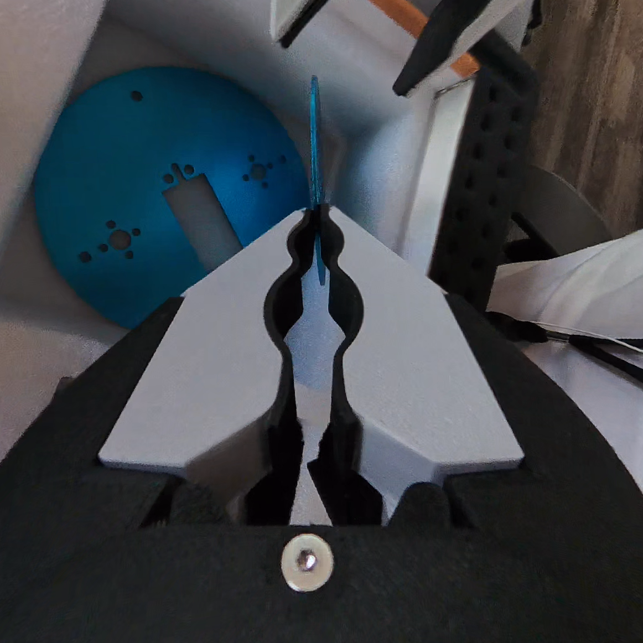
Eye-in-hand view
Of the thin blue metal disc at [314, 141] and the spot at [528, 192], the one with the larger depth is the spot at [528, 192].
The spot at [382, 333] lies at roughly 88 mm from the camera.
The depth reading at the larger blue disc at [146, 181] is 181 mm.
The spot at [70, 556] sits 60 mm from the camera.
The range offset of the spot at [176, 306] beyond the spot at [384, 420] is 21 mm.
